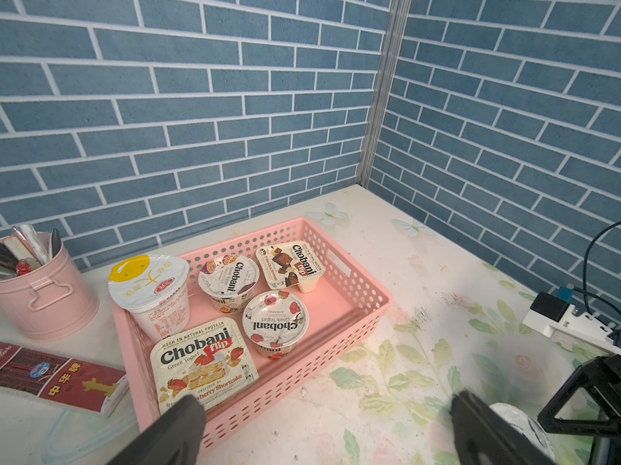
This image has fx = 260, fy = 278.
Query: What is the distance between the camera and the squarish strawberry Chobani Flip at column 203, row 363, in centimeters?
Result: 33 cm
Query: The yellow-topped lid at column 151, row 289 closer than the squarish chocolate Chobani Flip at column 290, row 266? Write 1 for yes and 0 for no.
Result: 1
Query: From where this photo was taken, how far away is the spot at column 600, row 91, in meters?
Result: 0.44 m
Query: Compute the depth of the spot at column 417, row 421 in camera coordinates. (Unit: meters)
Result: 0.34 m
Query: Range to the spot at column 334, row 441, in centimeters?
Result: 31 cm
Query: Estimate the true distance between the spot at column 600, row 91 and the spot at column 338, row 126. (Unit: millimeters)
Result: 525 mm
